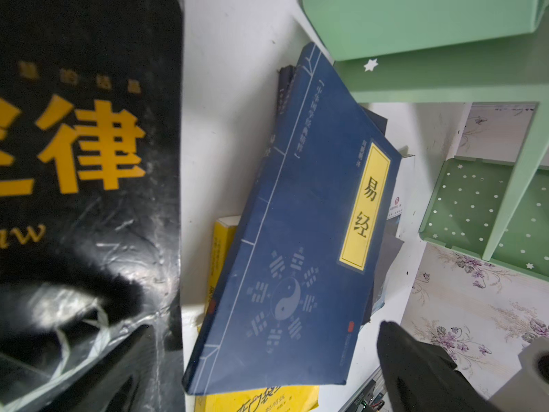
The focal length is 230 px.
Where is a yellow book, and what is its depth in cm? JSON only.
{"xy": [295, 399], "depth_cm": 23.8}
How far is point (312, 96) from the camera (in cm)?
13.9
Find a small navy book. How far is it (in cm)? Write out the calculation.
Pixel: (279, 331)
Edge pixels: (261, 387), (361, 108)
Span in the image = sqrt((361 - 261)**2 + (387 - 108)**2) = 296 px
True span ~ 18.4 cm
Distance from the camera = focal length * true span / span in the image = 230 * 18.4 / 296 = 14.3 cm
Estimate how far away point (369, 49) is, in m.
0.143
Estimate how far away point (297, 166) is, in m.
0.136
